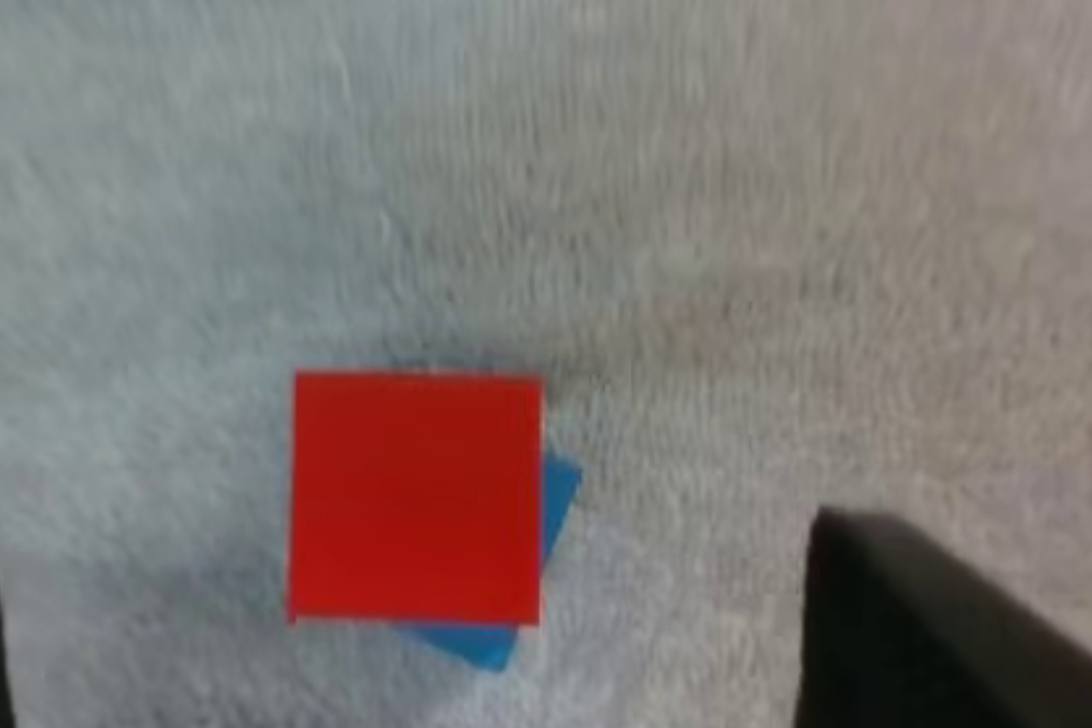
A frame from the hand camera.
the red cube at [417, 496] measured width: 3.9 cm.
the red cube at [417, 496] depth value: 24.9 cm.
